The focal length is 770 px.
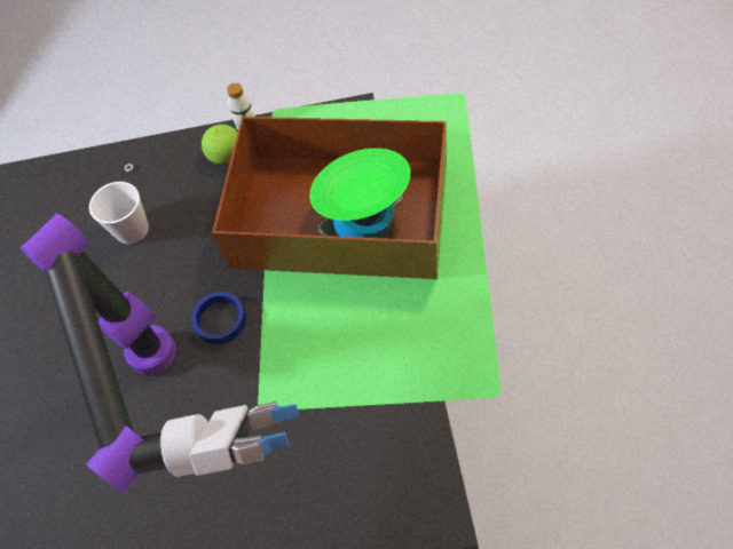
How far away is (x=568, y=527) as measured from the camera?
175.6cm

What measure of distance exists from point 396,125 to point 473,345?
426mm

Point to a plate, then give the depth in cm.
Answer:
(360, 184), 136.8 cm

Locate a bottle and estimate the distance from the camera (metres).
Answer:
[238, 103], 1.503 metres

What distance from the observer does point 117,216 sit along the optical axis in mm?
1469

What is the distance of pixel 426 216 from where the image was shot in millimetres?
1419

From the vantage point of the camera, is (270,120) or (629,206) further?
(629,206)

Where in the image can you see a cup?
[117,207]

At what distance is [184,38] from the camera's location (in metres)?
2.701

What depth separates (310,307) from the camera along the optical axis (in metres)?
1.350

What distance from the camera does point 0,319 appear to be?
140.0 centimetres

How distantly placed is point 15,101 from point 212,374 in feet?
5.876

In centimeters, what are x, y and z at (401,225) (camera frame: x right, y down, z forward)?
(6.4, -9.0, 141.4)

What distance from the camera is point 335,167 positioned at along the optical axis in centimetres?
140.2

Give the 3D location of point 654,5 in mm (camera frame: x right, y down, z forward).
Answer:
(961, -900, 2562)

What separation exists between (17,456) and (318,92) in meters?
1.593

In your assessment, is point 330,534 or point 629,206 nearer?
point 330,534

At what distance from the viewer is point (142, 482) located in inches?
48.07

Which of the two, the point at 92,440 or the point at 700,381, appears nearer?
the point at 92,440

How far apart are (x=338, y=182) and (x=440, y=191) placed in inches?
7.78
